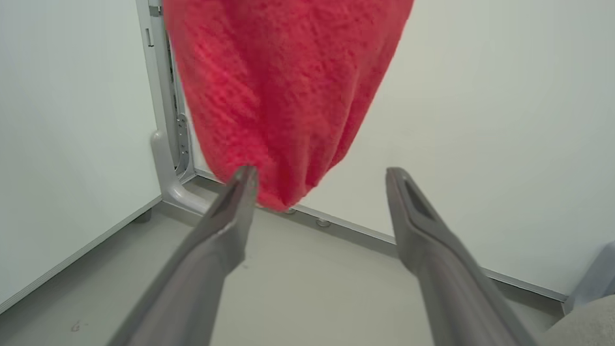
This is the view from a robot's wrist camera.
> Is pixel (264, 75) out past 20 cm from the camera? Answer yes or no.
no
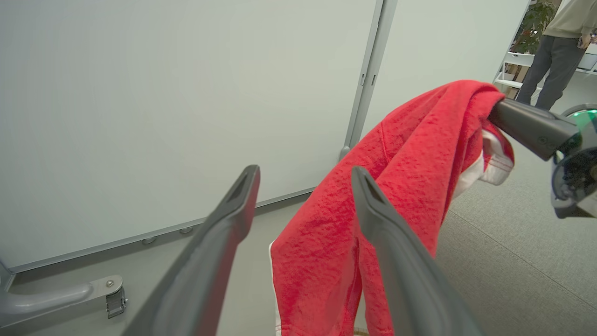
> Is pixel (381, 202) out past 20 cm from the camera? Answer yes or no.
no
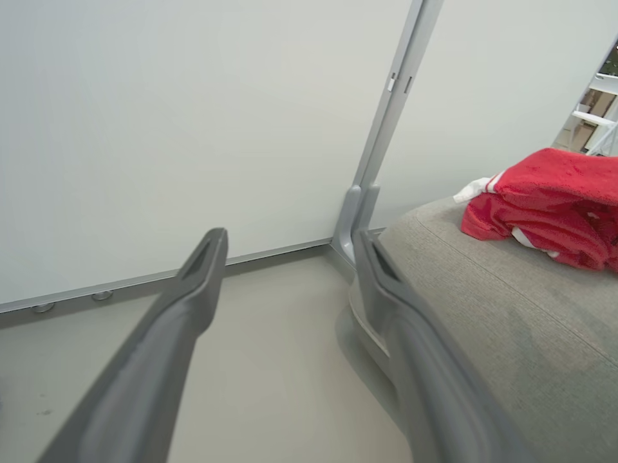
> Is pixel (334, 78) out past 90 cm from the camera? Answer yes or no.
no
